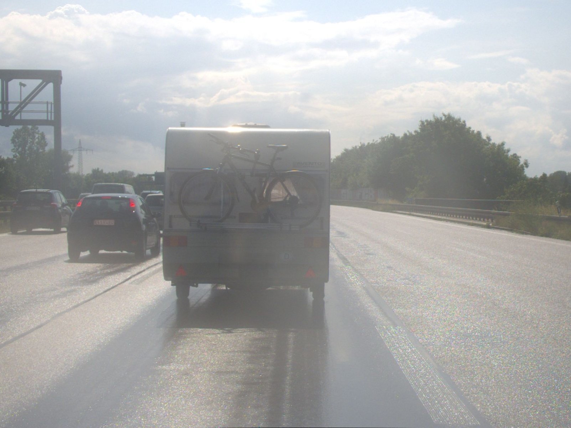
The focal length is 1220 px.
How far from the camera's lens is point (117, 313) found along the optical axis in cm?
1537

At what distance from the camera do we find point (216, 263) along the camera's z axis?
15462mm

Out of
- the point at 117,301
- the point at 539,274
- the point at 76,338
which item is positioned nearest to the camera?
the point at 76,338

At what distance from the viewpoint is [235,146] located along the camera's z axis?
50.0 ft

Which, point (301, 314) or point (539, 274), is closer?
point (301, 314)

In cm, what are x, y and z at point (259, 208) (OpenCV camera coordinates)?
(-32, -7, 1547)

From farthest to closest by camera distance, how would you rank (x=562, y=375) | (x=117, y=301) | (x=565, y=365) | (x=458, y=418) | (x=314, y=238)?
(x=117, y=301) > (x=314, y=238) > (x=565, y=365) > (x=562, y=375) > (x=458, y=418)

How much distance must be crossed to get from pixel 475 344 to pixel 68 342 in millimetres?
4137

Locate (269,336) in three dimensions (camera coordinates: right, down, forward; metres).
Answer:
(-0.17, 1.27, 12.82)

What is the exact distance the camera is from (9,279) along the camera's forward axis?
20.7 meters

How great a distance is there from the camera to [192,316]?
1540 cm

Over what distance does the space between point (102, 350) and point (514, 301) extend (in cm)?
746

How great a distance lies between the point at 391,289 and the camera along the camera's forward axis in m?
19.4

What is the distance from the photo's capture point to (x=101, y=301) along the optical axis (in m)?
16.8

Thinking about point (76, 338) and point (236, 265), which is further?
point (236, 265)

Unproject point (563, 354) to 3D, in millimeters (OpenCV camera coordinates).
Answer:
(2685, 1346, 11787)

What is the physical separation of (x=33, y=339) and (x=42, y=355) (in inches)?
51.5

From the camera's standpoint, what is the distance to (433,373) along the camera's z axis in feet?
34.2

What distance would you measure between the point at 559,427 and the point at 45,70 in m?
59.7

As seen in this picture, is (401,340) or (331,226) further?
(331,226)

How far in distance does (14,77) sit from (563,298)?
51491 mm

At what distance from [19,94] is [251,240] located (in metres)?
52.9

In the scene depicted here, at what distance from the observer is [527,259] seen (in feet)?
93.2
